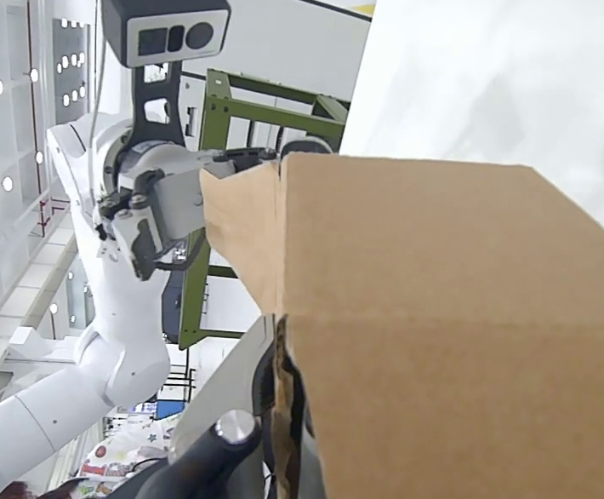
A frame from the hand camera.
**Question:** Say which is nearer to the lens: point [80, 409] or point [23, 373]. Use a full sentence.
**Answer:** In the depth comparison of point [80, 409] and point [23, 373], the closer one is point [80, 409].

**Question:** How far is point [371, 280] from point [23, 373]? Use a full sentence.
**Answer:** The segment joining point [371, 280] and point [23, 373] has a length of 620.9cm.

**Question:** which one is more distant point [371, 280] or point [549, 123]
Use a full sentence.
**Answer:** Comparing point [549, 123] and point [371, 280], the more distant object is point [549, 123].

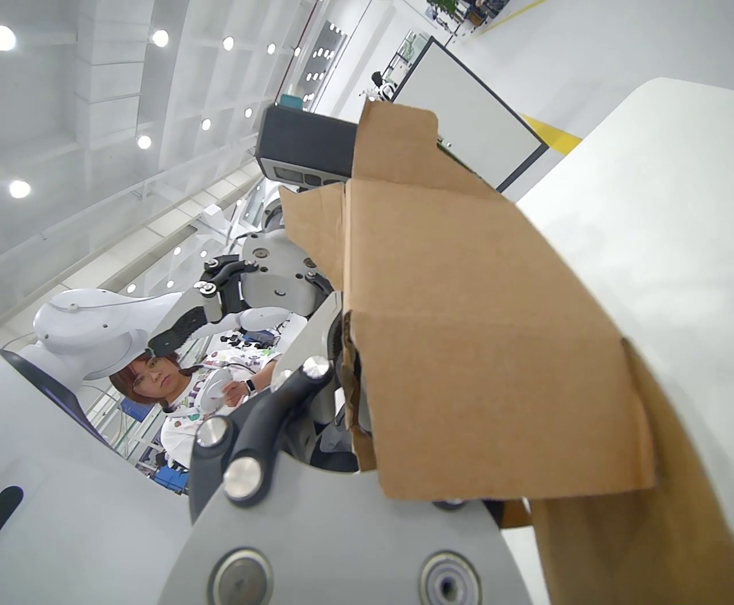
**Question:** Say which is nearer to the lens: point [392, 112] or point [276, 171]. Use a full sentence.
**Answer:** In the depth comparison of point [392, 112] and point [276, 171], the closer one is point [392, 112].

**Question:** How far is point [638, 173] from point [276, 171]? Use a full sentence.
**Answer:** The segment joining point [638, 173] and point [276, 171] has a length of 35.5cm.

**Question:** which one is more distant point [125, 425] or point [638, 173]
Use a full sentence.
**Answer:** Comparing point [638, 173] and point [125, 425], the more distant object is point [125, 425].

